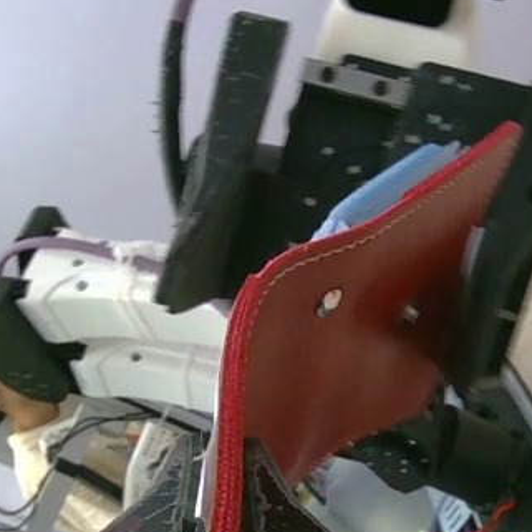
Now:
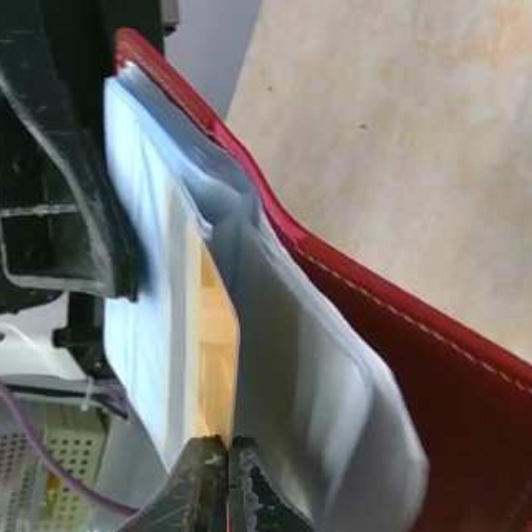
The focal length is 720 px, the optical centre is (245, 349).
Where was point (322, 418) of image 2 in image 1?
moved
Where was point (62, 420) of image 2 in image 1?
hidden
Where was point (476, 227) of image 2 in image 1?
out of view
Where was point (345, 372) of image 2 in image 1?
moved
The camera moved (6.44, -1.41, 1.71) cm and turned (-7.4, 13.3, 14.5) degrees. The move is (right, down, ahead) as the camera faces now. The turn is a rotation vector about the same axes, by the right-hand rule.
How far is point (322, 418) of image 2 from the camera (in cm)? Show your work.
Same point in image 1: it moved, so can't triangulate
Depth ≈ 12.8 cm
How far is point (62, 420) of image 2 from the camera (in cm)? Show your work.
Same point in image 1: hidden, so can't triangulate
Depth ≈ 91.5 cm
